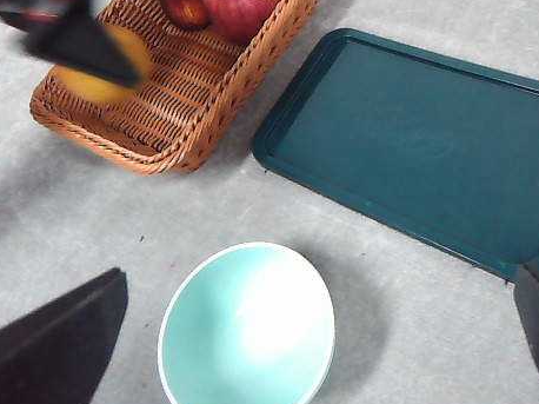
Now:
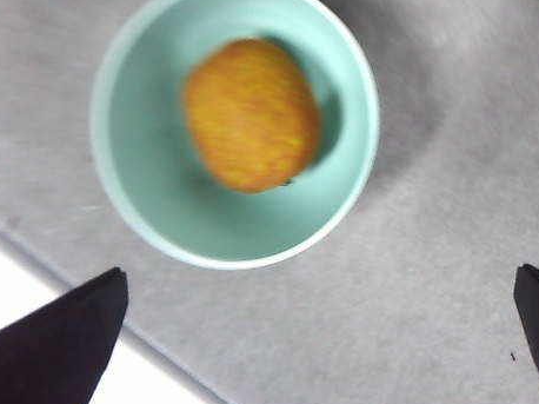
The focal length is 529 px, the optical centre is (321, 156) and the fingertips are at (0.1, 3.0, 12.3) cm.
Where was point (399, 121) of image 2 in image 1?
[361, 339]
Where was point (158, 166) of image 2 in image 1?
[192, 372]
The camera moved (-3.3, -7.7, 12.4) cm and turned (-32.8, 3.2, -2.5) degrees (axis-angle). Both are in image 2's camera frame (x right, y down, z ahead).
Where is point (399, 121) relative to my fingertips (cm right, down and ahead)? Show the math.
Match in image 1: (361, 339)
Lens distortion: small
Corrected for the turn = (361, 339) rotated by (32.8, -3.2, 2.5) degrees = (329, 28)
Parallax in y = 28 - 121 = -93 px
Pixels from centre = 28 - 156 = -128 px
Depth = (focal length · move down - pixels from centre · move ahead) / parallax = (529 · (-7.7) - (-128) · 12.4) / (-93) = (-4073.3 - (-1587.2)) / (-93) = -2486.1 / (-93) = 26.7 cm
Right of the camera = (x - centre x) · depth / focal length = (399 - 321) · 26.7 / 529 = 3.9 cm
Down from the camera = (y - centre y) · depth / focal length = (121 - 156) · 26.7 / 529 = -1.8 cm
Offset = (right, down, depth) - fingertips = (3.9, -1.8, 26.7) - (0.1, 3.0, 12.3) = (3.8, -4.8, 14.4) cm
Between the fingers? no
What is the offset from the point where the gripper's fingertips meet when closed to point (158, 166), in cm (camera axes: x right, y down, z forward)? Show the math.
Match in image 1: (192, 372)
Lens distortion: small
Corrected for the turn = (192, 372) rotated by (32.8, -3.2, 2.5) degrees = (165, 52)
Parallax in y = 52 - 166 = -114 px
Pixels from centre = 52 - 156 = -104 px
Depth = (focal length · move down - pixels from centre · move ahead) / parallax = (529 · (-7.7) - (-104) · 12.4) / (-114) = (-4073.3 - (-1289.6)) / (-114) = -2783.7 / (-114) = 24.4 cm
Right of the camera = (x - centre x) · depth / focal length = (158 - 321) · 24.4 / 529 = -7.5 cm
Down from the camera = (y - centre y) · depth / focal length = (166 - 156) · 24.4 / 529 = 0.5 cm
Offset = (right, down, depth) - fingertips = (-7.5, 0.5, 24.4) - (0.1, 3.0, 12.3) = (-7.6, -2.5, 12.1) cm
Between the fingers? no
